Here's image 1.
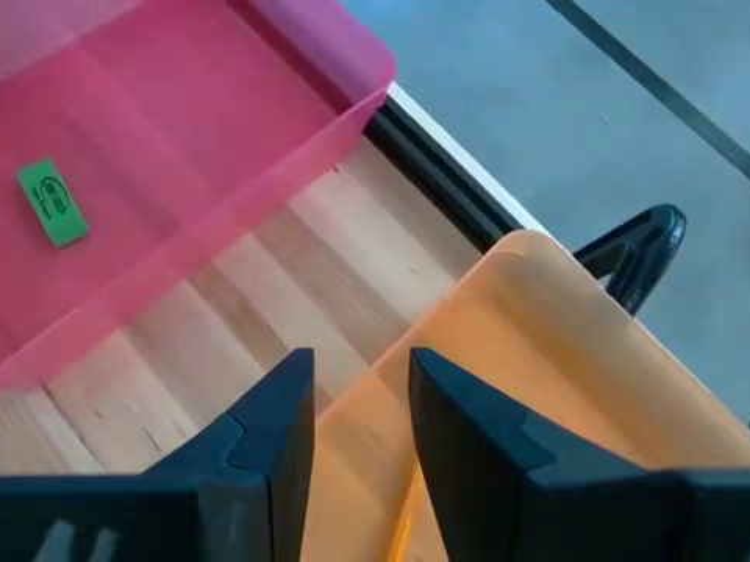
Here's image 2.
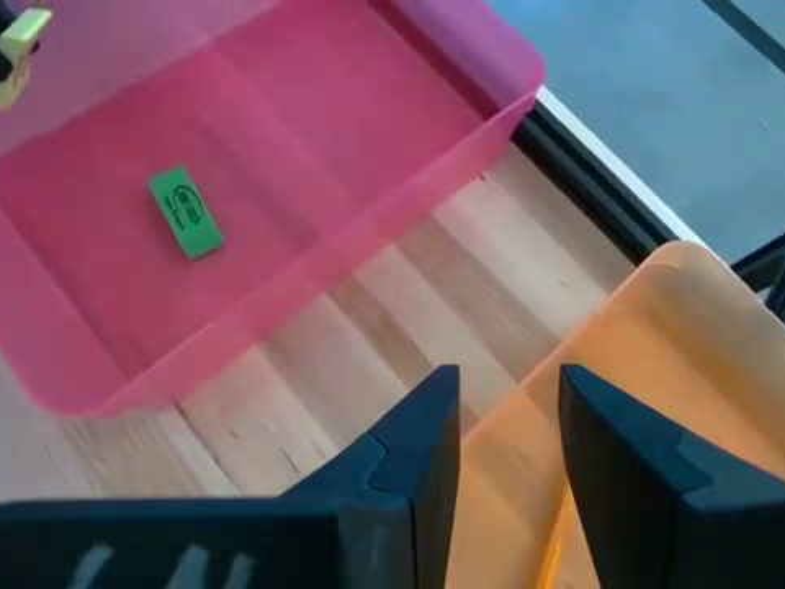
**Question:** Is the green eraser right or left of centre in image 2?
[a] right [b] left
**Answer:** b

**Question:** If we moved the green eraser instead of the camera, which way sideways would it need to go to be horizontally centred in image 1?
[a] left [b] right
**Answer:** b

